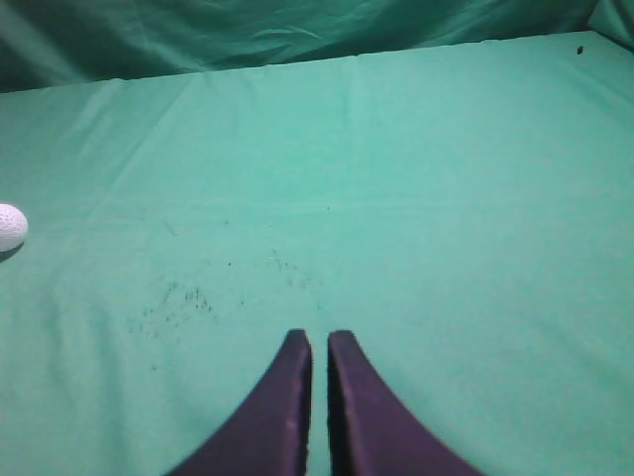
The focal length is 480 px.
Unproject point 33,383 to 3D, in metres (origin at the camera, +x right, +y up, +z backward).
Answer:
(-0.174, -0.099, -0.298)

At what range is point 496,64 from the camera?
21.59 inches

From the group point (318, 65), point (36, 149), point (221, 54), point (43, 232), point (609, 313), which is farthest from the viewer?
point (221, 54)

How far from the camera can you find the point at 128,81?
2.319 ft

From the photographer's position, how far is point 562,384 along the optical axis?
24.3 cm

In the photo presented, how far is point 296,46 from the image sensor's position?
667mm

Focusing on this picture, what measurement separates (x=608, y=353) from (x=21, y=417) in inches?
12.74

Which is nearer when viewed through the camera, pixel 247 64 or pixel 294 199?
pixel 294 199

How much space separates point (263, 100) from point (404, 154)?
21.9 cm

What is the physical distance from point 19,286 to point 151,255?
0.334 feet

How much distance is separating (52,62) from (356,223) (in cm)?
61.2

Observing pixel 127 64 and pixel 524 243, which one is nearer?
pixel 524 243

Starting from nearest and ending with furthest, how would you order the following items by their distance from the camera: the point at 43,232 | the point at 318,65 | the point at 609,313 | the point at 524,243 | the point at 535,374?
the point at 535,374
the point at 609,313
the point at 524,243
the point at 43,232
the point at 318,65

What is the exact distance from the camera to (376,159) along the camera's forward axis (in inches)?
17.20

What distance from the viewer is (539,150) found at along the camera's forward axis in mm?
405

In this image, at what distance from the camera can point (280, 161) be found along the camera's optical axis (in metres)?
0.462

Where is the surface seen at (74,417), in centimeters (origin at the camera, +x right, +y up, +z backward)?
(-13.7, -11.0, -27.4)

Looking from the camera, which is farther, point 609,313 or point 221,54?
point 221,54

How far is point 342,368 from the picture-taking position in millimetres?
94

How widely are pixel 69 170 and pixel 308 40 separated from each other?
0.343 metres

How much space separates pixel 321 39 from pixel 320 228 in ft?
1.235

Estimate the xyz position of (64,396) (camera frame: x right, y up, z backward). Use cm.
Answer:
(-14.9, -10.3, -28.7)

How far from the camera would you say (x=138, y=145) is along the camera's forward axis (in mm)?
539
